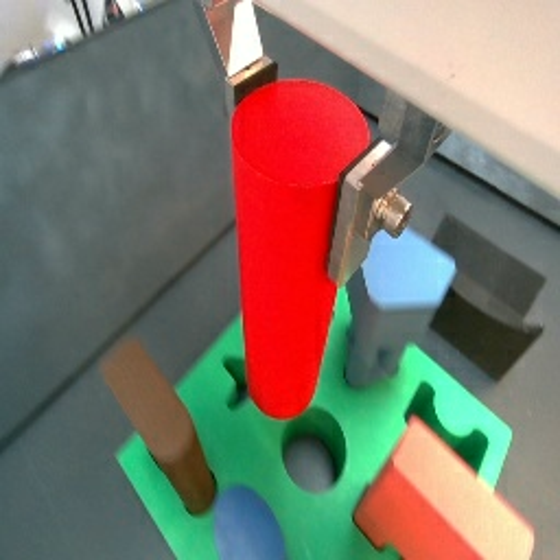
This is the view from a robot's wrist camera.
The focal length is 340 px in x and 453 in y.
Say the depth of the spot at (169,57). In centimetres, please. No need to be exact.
about 40 centimetres
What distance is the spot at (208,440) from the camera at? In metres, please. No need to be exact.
about 0.28 metres
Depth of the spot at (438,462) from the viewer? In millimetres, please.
about 171 millimetres
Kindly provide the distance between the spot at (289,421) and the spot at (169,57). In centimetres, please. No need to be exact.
about 34 centimetres
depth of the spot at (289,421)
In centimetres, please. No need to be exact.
about 29 centimetres
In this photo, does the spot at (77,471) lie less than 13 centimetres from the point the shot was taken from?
no
